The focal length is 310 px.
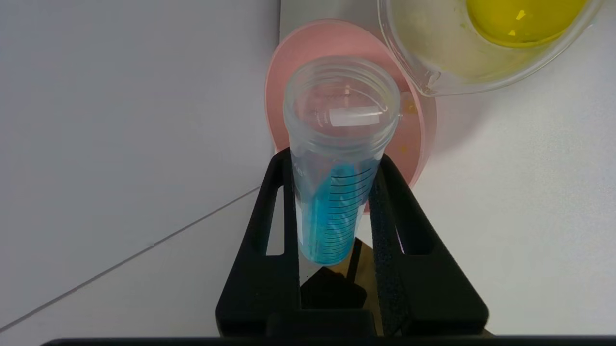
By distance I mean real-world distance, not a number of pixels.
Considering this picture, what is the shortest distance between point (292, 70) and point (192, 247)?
0.821ft

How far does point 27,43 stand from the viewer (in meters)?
0.186

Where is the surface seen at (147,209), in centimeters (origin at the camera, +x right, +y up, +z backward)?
(-15.8, -3.9, -31.1)

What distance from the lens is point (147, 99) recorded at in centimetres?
25.8

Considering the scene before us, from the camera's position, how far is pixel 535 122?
0.212 metres

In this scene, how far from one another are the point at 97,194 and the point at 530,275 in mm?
372

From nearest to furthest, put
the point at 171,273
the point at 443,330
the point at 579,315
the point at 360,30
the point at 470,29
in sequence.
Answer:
the point at 443,330 → the point at 360,30 → the point at 470,29 → the point at 579,315 → the point at 171,273

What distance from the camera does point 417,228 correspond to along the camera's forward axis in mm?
87

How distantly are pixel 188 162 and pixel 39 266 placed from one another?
0.149 metres

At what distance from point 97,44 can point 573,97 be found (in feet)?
1.036

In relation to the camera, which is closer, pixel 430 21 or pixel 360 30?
pixel 360 30

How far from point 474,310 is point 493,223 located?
0.233m

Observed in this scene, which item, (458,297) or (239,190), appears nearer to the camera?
(458,297)

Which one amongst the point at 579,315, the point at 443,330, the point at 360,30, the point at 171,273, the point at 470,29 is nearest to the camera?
the point at 443,330

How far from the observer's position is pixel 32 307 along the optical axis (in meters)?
0.264

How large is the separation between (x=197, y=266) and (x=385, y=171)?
1.186ft

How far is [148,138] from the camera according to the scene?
0.904ft

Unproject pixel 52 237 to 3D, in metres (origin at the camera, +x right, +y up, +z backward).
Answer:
(-0.207, -0.055, -0.253)

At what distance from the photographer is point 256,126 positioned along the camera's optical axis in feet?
1.229

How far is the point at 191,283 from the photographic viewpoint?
0.409 metres

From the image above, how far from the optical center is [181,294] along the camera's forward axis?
40.1 cm

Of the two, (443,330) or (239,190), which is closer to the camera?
(443,330)

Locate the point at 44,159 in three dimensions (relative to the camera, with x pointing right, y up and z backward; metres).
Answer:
(-0.189, 0.008, -0.222)
